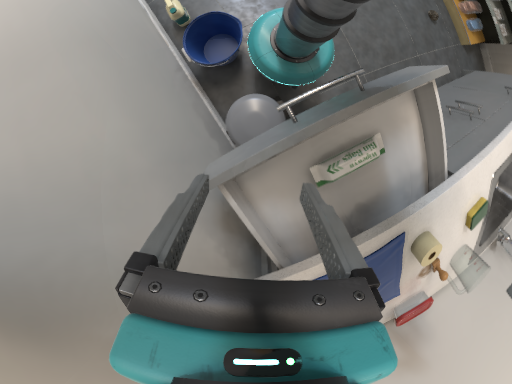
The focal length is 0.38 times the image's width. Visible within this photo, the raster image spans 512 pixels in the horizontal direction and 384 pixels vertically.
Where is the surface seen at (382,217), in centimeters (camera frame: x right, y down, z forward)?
(37.9, 7.6, 50.3)

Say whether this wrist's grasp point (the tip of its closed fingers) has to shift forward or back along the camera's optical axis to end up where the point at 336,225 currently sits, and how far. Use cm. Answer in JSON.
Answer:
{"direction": "back", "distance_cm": 5.9}

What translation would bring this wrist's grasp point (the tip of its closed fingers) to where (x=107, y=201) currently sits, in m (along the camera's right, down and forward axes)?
(-0.216, 0.018, 0.062)

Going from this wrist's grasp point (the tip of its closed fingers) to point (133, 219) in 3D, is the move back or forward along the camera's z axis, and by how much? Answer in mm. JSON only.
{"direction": "forward", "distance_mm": 98}

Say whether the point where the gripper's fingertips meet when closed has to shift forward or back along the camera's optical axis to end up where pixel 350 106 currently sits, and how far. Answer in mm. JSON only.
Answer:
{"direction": "forward", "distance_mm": 104}

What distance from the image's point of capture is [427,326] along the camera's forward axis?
45.0 cm

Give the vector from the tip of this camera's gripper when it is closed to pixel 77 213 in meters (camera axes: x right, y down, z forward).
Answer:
(-0.224, 0.031, 0.007)

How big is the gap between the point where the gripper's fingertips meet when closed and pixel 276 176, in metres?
0.28

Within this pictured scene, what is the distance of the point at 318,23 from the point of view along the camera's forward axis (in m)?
0.29

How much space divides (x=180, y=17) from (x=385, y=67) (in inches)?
50.21

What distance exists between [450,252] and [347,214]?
43.9cm

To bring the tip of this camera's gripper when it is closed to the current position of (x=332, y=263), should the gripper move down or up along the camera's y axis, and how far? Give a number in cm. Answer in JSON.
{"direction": "down", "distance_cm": 4.1}

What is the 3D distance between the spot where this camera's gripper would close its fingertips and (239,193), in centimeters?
27.1

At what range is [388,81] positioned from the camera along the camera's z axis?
11.50 inches

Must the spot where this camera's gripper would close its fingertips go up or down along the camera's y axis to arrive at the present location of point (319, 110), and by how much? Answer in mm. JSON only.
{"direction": "up", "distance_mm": 153}

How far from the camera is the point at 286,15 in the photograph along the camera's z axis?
35.7 cm

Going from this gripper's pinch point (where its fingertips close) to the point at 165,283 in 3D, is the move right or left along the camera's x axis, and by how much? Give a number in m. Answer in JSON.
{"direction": "left", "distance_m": 0.028}

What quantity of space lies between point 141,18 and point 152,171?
3.051 ft

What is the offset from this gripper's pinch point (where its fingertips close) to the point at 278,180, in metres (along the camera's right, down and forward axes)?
(0.052, -0.022, 0.283)

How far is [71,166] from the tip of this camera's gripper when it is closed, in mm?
256
